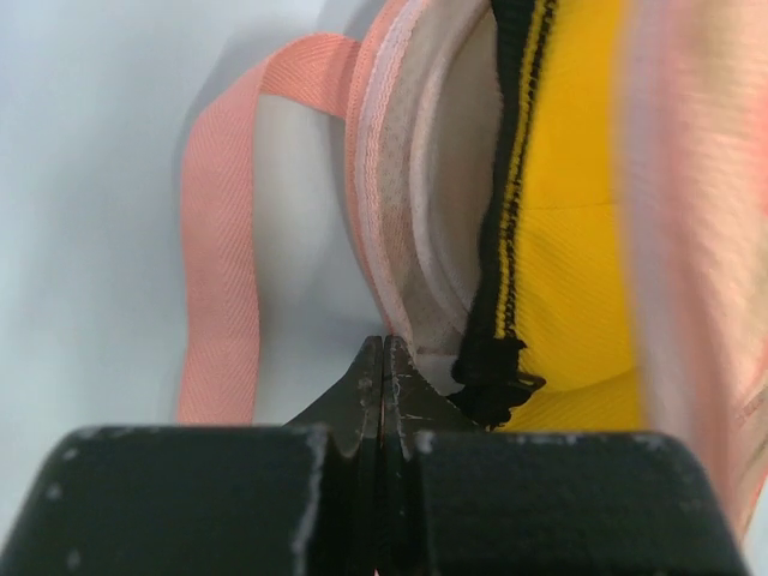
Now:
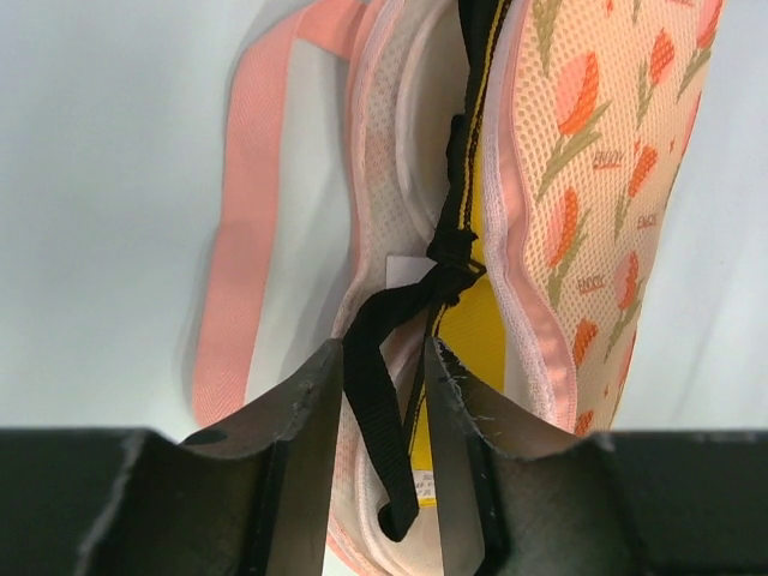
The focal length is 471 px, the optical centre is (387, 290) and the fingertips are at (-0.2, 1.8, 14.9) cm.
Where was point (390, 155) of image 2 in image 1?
[410, 234]
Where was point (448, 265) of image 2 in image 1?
[485, 386]
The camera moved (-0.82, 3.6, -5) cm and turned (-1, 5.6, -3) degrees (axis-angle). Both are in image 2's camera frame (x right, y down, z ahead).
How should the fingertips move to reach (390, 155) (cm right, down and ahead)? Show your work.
Match in image 1: (410, 234)
Lens distortion: small
With the camera's turn undone = (410, 234) rotated by (1, -5.6, 3) degrees = (367, 226)
Parallax in y = 226 - 155 = 71 px
Pixels from centre = 226 - 290 = -64 px
Depth = (focal length · move down - pixels from centre · move ahead) / parallax = (471 · 3.6 - (-64) · (-5)) / 71 = (1695.6 - 320) / 71 = 1375.6 / 71 = 19.4 cm
Right of the camera = (x - centre x) · depth / focal length = (390 - 387) · 19.4 / 471 = 0.1 cm
Down from the camera = (y - centre y) · depth / focal length = (155 - 290) · 19.4 / 471 = -5.6 cm
Offset = (right, down, depth) - fingertips = (0.1, -5.6, 19.4) - (-0.2, 1.8, 14.9) = (0.3, -7.4, 4.5) cm
Between the fingers? no
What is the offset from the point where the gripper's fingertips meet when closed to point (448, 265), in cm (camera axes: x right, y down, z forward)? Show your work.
Match in image 1: (485, 386)
Lens distortion: small
With the camera's turn undone = (485, 386) rotated by (1, -5.6, 3) degrees = (433, 380)
Parallax in y = 380 - 265 = 115 px
Pixels from centre = 380 - 290 = 90 px
Depth = (focal length · move down - pixels from centre · move ahead) / parallax = (471 · 3.6 - 90 · (-5)) / 115 = (1695.6 - (-450)) / 115 = 2145.6 / 115 = 18.7 cm
Right of the camera = (x - centre x) · depth / focal length = (448 - 387) · 18.7 / 471 = 2.4 cm
Down from the camera = (y - centre y) · depth / focal length = (265 - 290) · 18.7 / 471 = -1.0 cm
Offset = (right, down, depth) - fingertips = (2.4, -1.0, 18.7) - (-0.2, 1.8, 14.9) = (2.6, -2.8, 3.8) cm
Between the fingers? no
